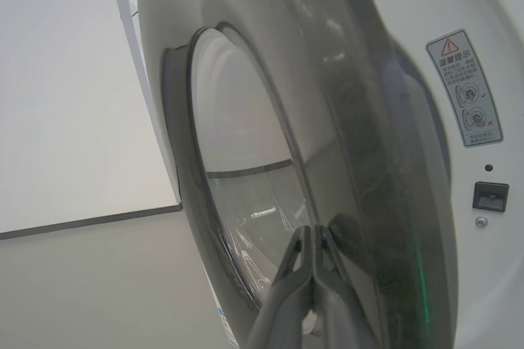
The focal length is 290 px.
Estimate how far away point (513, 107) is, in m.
0.166
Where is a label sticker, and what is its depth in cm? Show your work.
Pixel: (452, 52)
Opposite edges: (445, 36), (487, 143)
Apparent span = sqrt((487 - 445)**2 + (143 - 36)**2) = 115 px
Actual span ~ 7.4 cm
Depth = focal length * actual span / apparent span = 290 * 7.4 / 115 = 18.7 cm
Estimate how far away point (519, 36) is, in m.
0.148
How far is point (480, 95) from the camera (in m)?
0.177
